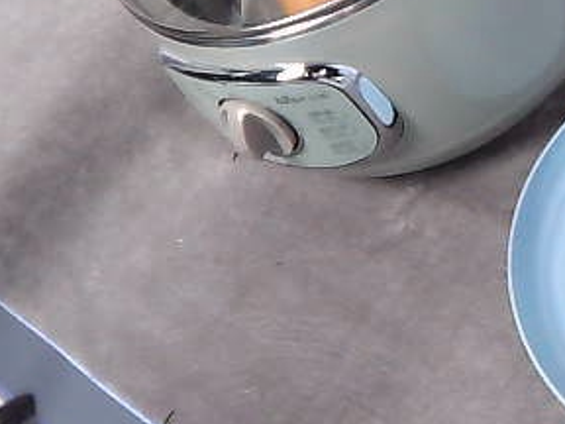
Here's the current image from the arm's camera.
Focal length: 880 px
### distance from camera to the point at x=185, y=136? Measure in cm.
56.8

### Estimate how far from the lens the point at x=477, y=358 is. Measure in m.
0.400

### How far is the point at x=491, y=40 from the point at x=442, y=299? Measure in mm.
126

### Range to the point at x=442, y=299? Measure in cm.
42.3

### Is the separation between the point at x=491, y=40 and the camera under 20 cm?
Nope

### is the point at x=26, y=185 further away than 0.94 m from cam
Nope

